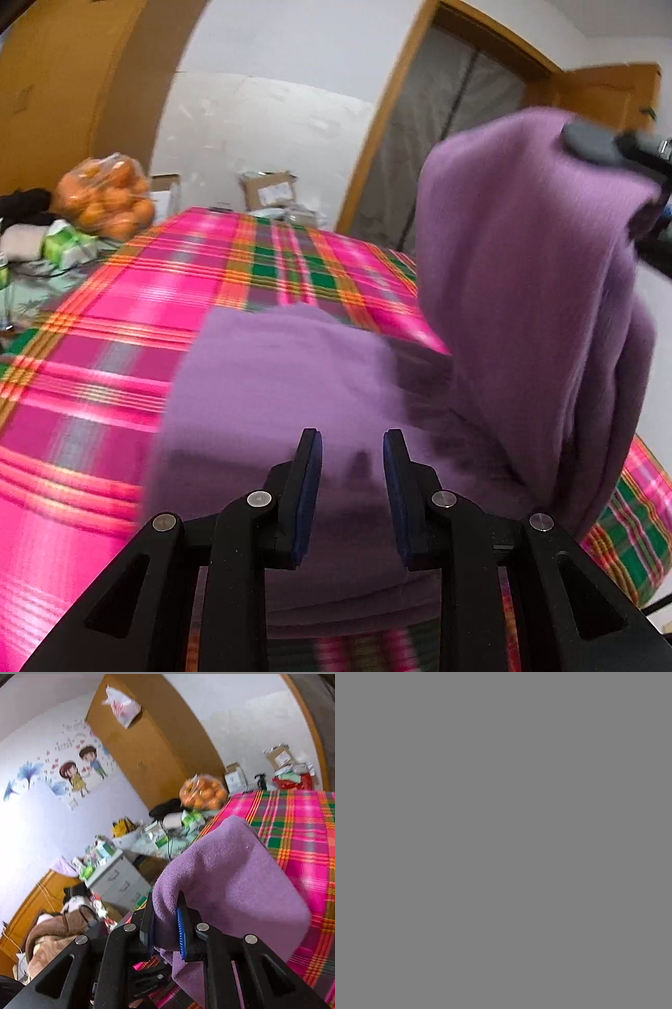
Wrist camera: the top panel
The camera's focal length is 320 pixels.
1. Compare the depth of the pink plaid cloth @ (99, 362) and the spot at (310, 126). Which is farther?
That's the spot at (310, 126).
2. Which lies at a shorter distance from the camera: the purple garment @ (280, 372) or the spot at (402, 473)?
The nearer one is the spot at (402, 473).
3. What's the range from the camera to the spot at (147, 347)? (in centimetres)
Somewhere near 20.3 cm.
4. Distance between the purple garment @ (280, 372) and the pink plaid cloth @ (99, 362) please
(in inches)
About 5.3 in.
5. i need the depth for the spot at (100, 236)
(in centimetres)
It's 60.8 cm away.
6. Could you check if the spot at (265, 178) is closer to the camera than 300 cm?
yep
